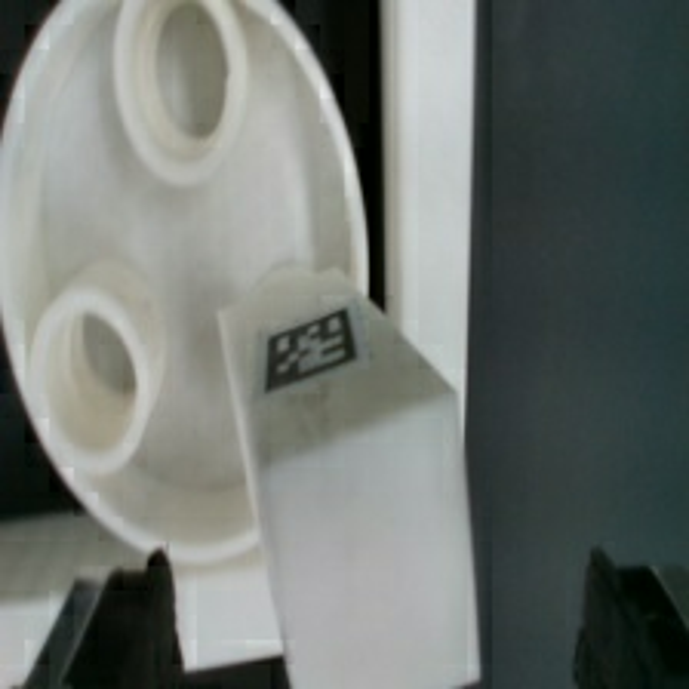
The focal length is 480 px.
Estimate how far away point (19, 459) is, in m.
0.165
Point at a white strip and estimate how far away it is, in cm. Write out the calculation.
Position in the image: (432, 186)
Edges: (386, 204), (469, 204)
Span in the image = 469 - 386 = 83 px
Physical span ≈ 2.3 cm
Distance from the camera = focal length × physical span / span in the image = 480 × 2.3 / 83 = 13.3 cm
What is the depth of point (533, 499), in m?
0.192
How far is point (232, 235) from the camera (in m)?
0.148
